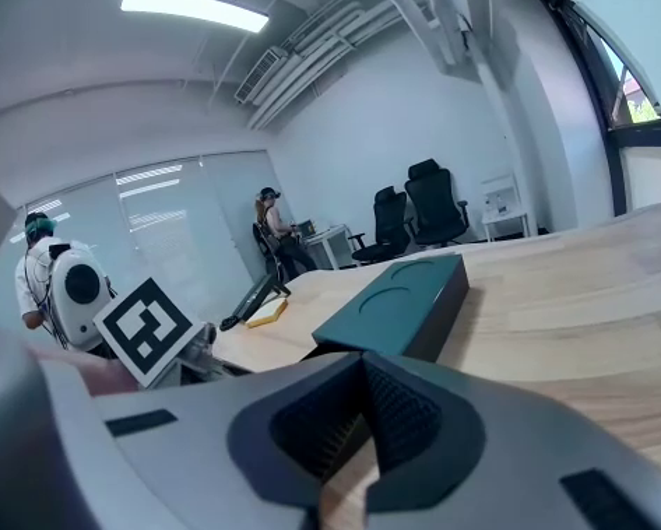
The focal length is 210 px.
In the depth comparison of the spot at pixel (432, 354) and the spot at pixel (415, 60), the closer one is the spot at pixel (432, 354).
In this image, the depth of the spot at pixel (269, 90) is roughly 8 ft.
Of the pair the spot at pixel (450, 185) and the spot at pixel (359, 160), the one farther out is the spot at pixel (359, 160).
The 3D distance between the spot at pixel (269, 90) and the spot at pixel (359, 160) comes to 5 ft.
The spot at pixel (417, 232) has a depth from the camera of 7 ft.
